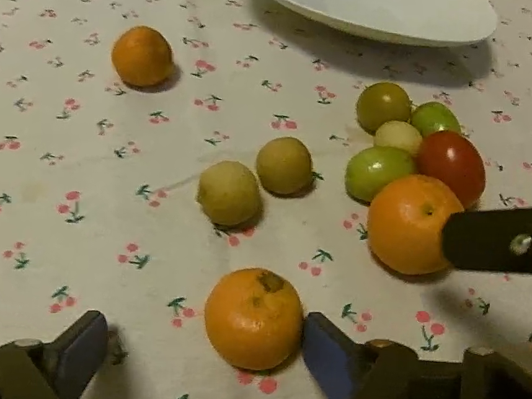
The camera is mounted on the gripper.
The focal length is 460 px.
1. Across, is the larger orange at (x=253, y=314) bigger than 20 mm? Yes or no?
yes
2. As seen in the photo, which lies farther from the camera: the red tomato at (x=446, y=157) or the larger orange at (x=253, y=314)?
red tomato
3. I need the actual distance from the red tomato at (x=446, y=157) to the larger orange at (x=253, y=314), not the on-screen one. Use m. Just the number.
0.12
